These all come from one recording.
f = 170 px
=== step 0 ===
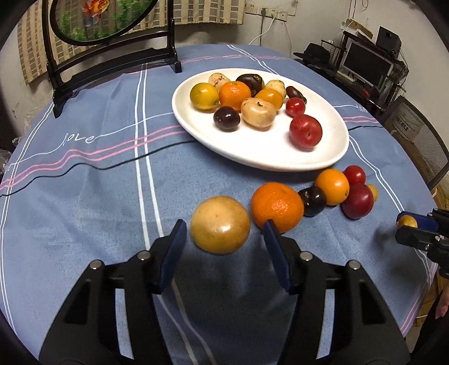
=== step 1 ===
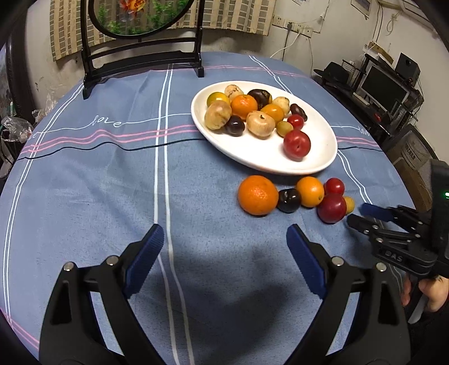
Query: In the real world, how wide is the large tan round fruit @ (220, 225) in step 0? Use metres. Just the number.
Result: 0.045
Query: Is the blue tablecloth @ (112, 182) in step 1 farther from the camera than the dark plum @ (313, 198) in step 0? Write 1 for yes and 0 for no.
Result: 1
